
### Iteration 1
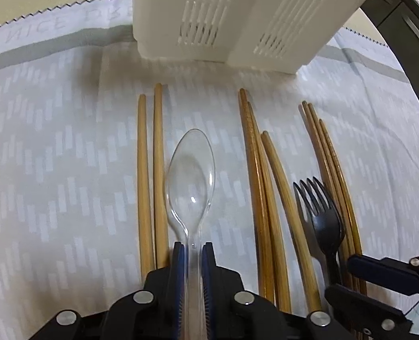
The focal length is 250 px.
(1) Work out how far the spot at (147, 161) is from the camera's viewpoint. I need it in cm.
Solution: Around 14.0 cm
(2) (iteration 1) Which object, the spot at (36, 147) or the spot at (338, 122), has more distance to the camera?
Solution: The spot at (338, 122)

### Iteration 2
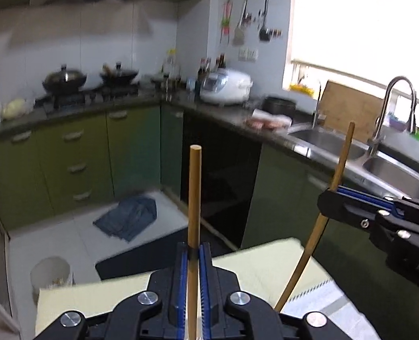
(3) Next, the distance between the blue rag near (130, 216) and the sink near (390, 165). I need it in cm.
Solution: Around 166.2 cm
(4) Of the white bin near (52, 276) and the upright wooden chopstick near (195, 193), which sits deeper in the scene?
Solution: The white bin
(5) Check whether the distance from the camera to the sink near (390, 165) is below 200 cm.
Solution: Yes
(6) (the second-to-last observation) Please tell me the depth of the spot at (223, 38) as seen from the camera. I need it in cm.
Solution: Around 14.7 cm
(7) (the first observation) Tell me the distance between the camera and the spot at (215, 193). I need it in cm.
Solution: Around 14.4 cm
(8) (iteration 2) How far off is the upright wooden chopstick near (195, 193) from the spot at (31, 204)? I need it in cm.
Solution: Around 168.5 cm
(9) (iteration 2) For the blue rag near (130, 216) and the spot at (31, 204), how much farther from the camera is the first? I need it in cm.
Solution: Around 37.8 cm
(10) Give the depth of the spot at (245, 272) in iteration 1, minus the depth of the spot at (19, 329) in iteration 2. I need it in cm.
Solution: -61.3 cm
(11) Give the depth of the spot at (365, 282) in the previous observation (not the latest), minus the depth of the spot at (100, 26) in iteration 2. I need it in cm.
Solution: -144.9 cm
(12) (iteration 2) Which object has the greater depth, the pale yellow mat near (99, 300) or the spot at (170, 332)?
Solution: The pale yellow mat near (99, 300)
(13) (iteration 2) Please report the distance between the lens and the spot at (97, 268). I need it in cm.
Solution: Around 124.2 cm
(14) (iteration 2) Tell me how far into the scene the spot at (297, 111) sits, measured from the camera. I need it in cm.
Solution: Around 145.2 cm
